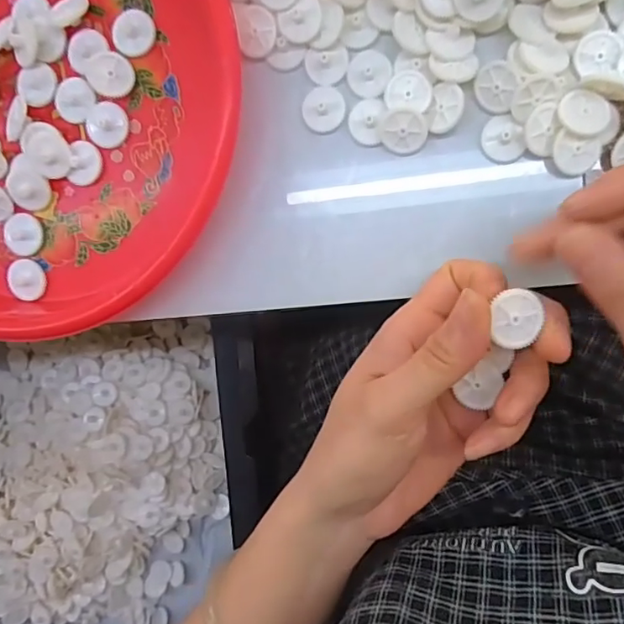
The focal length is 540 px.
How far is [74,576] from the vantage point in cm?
53.5

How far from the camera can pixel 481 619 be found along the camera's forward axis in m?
0.211

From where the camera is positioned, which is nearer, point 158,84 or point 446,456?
point 446,456

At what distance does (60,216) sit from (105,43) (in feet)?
0.298

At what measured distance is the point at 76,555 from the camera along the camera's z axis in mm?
526

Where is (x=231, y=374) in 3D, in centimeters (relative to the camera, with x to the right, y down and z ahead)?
(-5.8, 4.6, 40.0)

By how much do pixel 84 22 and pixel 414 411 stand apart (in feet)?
0.827

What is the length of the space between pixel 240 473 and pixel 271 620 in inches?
6.02

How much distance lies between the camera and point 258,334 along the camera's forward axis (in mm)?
473

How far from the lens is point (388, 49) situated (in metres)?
0.249

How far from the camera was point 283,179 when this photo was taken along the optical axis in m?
0.265

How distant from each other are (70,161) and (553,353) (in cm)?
24.7

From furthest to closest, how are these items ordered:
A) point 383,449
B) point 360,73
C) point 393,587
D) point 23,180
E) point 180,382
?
point 180,382
point 23,180
point 360,73
point 393,587
point 383,449

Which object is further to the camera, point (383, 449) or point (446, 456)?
point (446, 456)

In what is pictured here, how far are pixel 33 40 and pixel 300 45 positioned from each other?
136mm

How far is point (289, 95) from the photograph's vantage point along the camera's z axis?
0.265 metres

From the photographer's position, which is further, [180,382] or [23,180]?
[180,382]

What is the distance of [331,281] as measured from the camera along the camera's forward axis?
27.7cm

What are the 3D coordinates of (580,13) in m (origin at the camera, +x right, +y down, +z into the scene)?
(0.116, -0.129, 0.223)

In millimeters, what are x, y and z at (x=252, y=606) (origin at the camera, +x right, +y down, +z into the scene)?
(-28, 139, 258)

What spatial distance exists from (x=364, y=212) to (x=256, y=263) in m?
0.060

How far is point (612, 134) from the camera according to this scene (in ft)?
0.744

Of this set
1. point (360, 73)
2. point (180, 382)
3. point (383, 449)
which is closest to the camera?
point (383, 449)
